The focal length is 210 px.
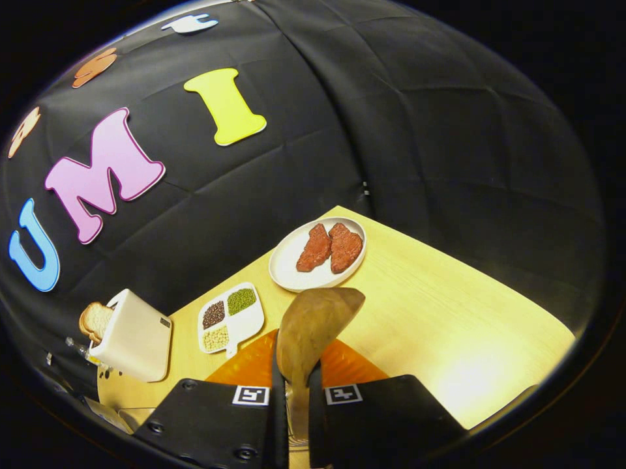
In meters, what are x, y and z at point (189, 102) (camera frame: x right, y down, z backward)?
(-0.336, -0.434, -0.399)

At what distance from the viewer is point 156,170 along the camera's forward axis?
1.355 ft

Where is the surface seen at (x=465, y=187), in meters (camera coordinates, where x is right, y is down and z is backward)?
(0.507, -0.176, -0.539)

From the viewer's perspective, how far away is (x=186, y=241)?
1.669ft

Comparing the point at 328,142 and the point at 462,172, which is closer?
the point at 462,172

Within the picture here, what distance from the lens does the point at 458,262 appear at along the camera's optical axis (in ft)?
0.874

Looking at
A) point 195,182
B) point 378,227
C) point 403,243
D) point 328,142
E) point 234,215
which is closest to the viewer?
point 403,243

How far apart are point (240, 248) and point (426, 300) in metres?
0.524

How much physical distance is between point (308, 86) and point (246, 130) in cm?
31.6

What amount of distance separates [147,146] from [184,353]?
586 mm

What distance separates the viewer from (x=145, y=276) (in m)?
0.454

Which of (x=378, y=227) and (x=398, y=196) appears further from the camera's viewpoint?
(x=398, y=196)

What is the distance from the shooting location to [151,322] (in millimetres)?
328

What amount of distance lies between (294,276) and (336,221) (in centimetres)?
16.2

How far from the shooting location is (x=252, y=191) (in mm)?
583

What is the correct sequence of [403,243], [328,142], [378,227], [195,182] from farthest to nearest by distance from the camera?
[328,142], [195,182], [378,227], [403,243]

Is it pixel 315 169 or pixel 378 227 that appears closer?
pixel 378 227

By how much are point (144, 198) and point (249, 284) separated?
388mm

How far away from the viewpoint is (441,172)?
566 mm

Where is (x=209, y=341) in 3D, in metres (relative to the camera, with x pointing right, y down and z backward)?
(-0.188, 0.226, -0.307)

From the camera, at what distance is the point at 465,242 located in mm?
651

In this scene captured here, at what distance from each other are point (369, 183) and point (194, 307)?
75.8 cm

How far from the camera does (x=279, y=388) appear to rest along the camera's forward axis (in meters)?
0.067
